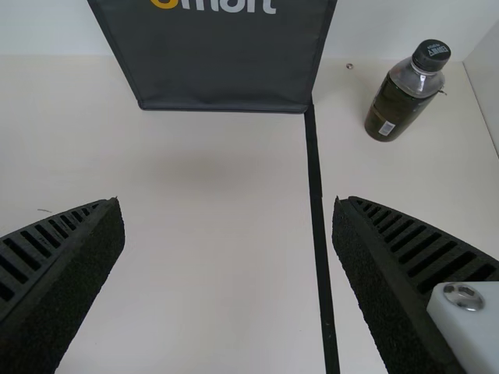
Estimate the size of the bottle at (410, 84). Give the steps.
Actual span ≈ 16.5 cm
Opposite edges: (369, 133), (446, 44)
Span in pixels = √((446 − 369)² + (133 − 44)²) = 118 px
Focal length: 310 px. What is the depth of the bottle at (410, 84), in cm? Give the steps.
Distance = focal length × actual span ÷ span in pixels = 310 × 16.5 ÷ 118 = 43.3 cm
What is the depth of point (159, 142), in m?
0.51
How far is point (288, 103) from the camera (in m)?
0.52
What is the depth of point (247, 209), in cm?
46.1
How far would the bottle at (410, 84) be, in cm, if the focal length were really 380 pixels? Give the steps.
Distance = focal length × actual span ÷ span in pixels = 380 × 16.5 ÷ 118 = 53.1 cm
